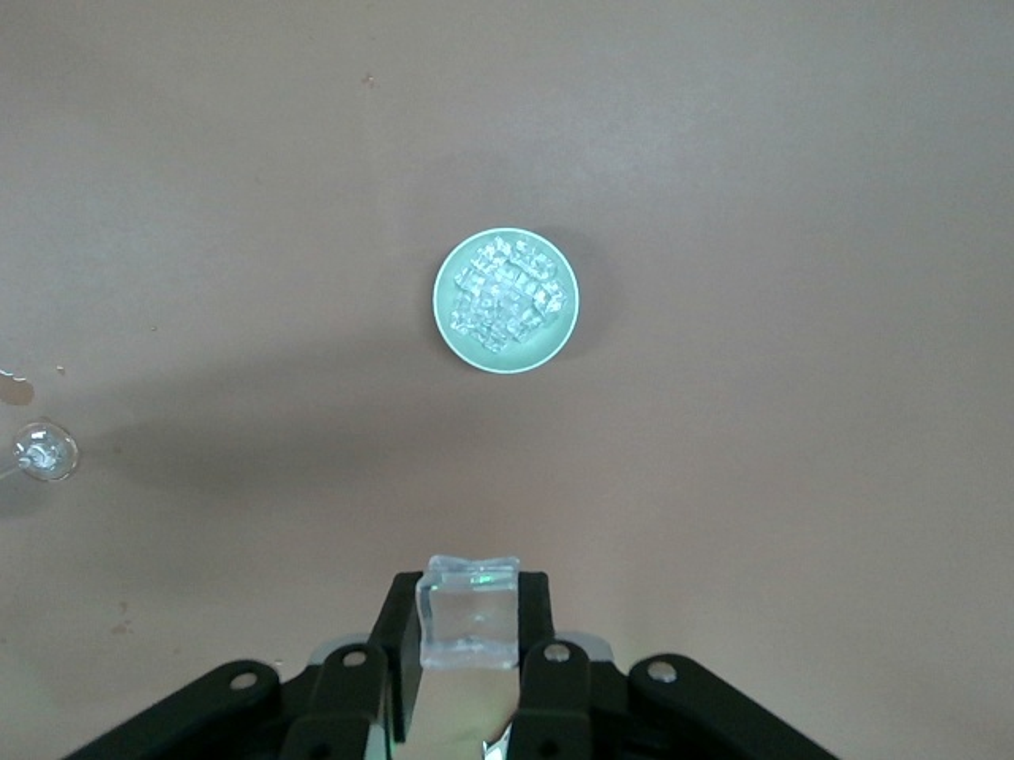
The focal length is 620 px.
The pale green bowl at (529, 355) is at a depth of 58.7 cm.
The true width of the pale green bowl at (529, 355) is 13.5 cm.
